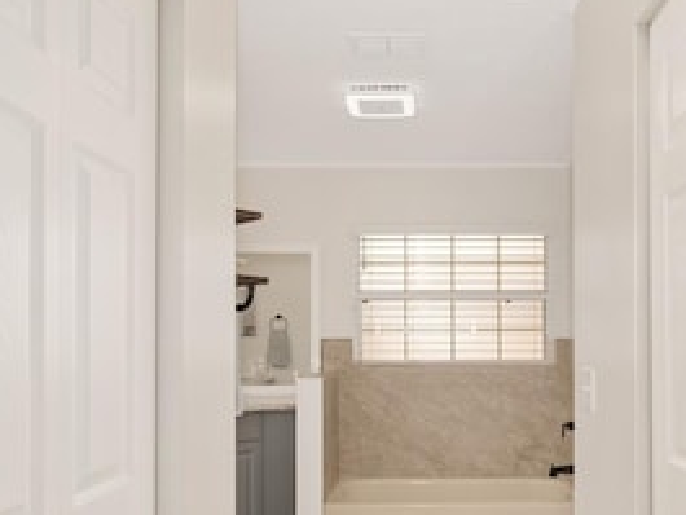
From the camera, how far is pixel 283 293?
5563 mm

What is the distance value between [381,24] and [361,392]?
2858 mm

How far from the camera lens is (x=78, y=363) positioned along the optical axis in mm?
1324

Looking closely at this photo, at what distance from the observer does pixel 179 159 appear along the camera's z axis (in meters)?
1.70

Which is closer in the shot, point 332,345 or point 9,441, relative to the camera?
point 9,441

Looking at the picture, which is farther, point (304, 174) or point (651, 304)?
point (304, 174)

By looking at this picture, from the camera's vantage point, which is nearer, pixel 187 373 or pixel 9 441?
pixel 9 441

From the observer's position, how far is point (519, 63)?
337 centimetres

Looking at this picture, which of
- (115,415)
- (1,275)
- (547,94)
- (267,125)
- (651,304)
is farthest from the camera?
(267,125)

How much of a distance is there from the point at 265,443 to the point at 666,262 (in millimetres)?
3342

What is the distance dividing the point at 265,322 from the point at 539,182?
2152mm

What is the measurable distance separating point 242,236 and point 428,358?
1.52m

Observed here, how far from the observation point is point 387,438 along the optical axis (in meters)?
5.18

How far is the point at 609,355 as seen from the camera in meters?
2.07

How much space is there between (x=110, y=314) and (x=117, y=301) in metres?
0.04

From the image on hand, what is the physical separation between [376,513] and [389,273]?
5.78 ft

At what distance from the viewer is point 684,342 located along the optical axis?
158 cm

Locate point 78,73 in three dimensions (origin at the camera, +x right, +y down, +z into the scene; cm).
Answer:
(-43, -29, 137)

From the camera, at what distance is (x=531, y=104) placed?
3.95 meters

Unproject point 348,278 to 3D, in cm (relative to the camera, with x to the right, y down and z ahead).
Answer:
(6, 16, 526)

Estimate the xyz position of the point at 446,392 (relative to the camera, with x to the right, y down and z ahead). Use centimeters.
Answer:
(73, 95, 519)

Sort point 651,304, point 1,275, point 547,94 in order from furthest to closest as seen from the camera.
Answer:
point 547,94, point 651,304, point 1,275

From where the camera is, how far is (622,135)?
1992 millimetres
